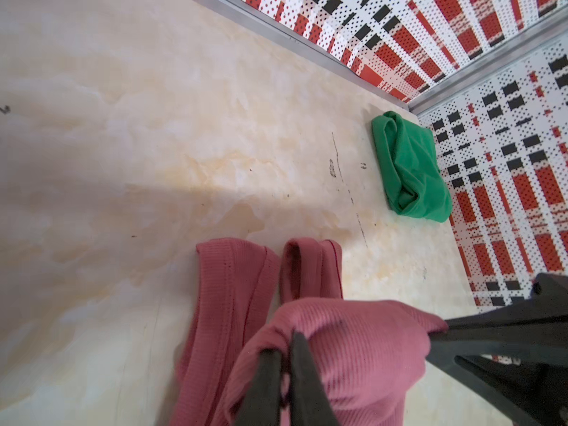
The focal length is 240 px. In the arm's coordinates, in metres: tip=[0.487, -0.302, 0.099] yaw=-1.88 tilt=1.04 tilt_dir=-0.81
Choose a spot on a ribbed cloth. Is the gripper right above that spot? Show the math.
Ribbed cloth: at (356, 367)
Going straight down, the gripper lands at: (212, 339)
Gap right in the picture ~ 0.025 m
Gap up in the picture ~ -0.007 m
Picture right, in the arm's axes = (cos(yaw), sin(yaw)) = (cos(-1.88), sin(-1.88)) = (-0.304, -0.953)
Picture up, in the arm's axes = (-sin(yaw), cos(yaw)) = (0.953, -0.304)
Move = gap right * picture right + gap up * picture up = 0.025 * (-0.304, -0.953) + (-0.007) * (0.953, -0.304) = (-0.014, -0.022) m
Target = tip + move = (0.487, -0.302) + (-0.014, -0.022) = (0.473, -0.324) m
Distance to move = sqrt((-0.014)**2 + (-0.022)**2) = 0.026 m
Lined up (within 0.02 m)? 0.026 >= 0.02, so no
